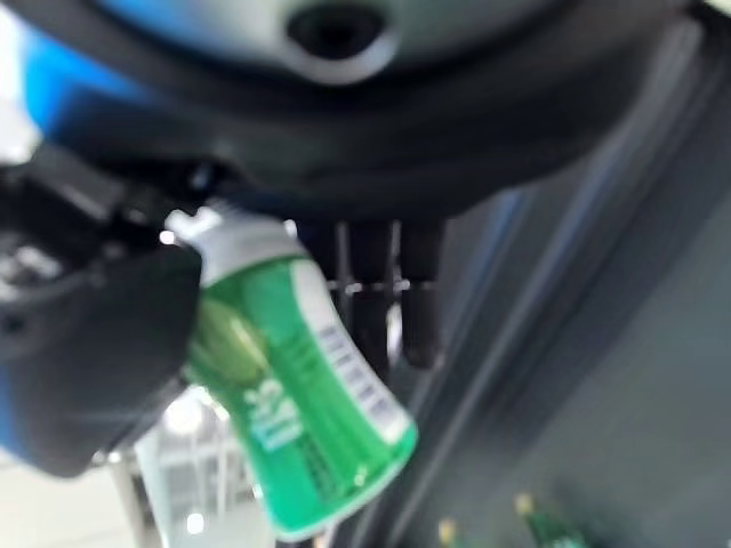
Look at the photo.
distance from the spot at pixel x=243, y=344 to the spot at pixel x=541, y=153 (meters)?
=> 0.076 m
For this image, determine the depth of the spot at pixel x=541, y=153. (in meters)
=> 0.065 m
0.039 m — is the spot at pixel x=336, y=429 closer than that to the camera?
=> no
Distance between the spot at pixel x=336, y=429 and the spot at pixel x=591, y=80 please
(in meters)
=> 0.082 m
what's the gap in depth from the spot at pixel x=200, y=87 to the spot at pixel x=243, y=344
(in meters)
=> 0.034 m
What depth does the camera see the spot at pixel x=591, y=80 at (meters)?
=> 0.056 m
